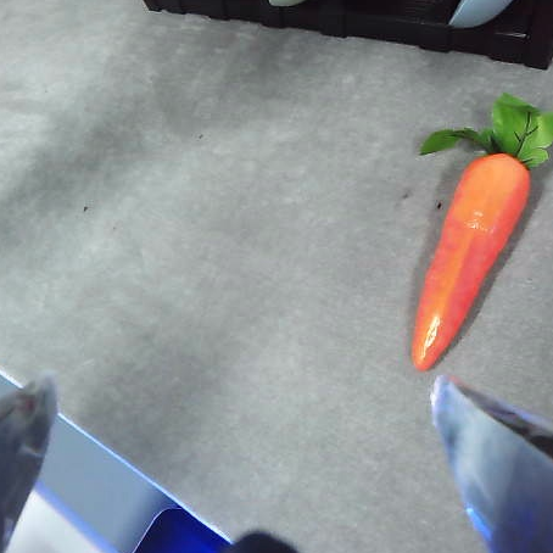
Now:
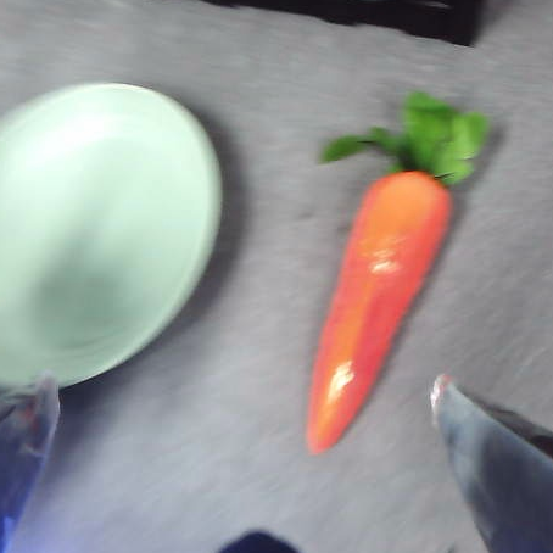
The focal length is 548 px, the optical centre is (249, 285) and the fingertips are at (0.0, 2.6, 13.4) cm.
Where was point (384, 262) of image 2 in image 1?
[477, 223]
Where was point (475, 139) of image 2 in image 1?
[552, 133]
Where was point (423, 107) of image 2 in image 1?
[510, 104]
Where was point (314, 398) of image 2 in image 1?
[417, 330]
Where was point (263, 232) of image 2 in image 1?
[370, 208]
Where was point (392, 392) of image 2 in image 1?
[483, 329]
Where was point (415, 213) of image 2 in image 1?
[503, 186]
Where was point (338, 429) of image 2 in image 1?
[438, 353]
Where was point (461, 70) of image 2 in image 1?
[536, 86]
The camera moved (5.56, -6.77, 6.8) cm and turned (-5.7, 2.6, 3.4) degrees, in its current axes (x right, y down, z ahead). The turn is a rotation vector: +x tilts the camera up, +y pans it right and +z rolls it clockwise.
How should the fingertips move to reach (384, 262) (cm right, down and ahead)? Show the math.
Same point in image 1: (477, 223)
Lens distortion: small
With the camera's turn undone = (477, 223) rotated by (5.7, -2.6, -3.4) degrees = (446, 156)
Shift in y = 156 - 262 = -106 px
Pixels from centre = 156 - 285 = -129 px
Depth = (focal length × move down - pixels from centre × move ahead) / shift = (548 × (-6.77) - (-129) × 6.8) / (-106) = (-3709.96 - (-877.2)) / (-106) = -2832.76 / (-106) = 26.7 cm
Right of the camera = (x - centre x) × depth / focal length = (384 - 249) × 26.7 / 548 = 6.6 cm
Down from the camera = (y - centre y) × depth / focal length = (262 - 285) × 26.7 / 548 = -1.1 cm
From the fingertips = (right, down, depth) - fingertips = (6.6, -1.1, 26.7) - (0.0, 2.6, 13.4) = (6.6, -3.7, 13.3) cm
Is that point where the fingertips would close? no
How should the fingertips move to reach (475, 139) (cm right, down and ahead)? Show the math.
Same point in image 1: (552, 133)
Lens distortion: small
With the camera's turn undone = (552, 133) rotated by (5.7, -2.6, -3.4) degrees = (519, 59)
Shift in y = 59 - 139 = -80 px
Pixels from centre = 59 - 285 = -226 px
Depth = (focal length × move down - pixels from centre × move ahead) / shift = (548 × (-6.77) - (-226) × 6.8) / (-80) = (-3709.96 - (-1536.8)) / (-80) = -2173.16 / (-80) = 27.2 cm
Right of the camera = (x - centre x) × depth / focal length = (475 - 249) × 27.2 / 548 = 11.2 cm
Down from the camera = (y - centre y) × depth / focal length = (139 - 285) × 27.2 / 548 = -7.2 cm
From the fingertips = (right, down, depth) - fingertips = (11.2, -7.2, 27.2) - (0.0, 2.6, 13.4) = (11.2, -9.8, 13.8) cm
Is that point where the fingertips would close? no
